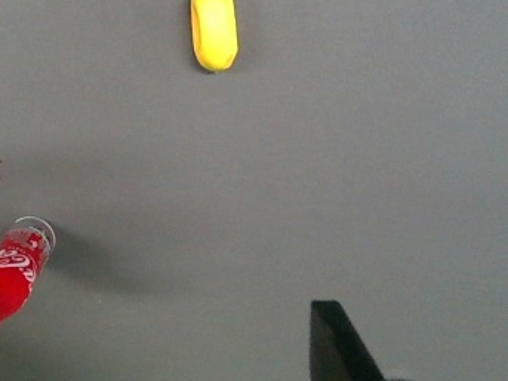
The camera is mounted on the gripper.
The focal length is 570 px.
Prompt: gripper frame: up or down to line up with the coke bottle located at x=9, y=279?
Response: The gripper should go down.

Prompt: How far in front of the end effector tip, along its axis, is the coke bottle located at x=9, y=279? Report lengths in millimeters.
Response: Approx. 340 mm.

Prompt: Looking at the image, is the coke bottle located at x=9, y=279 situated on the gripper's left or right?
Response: Left, judging by the image.

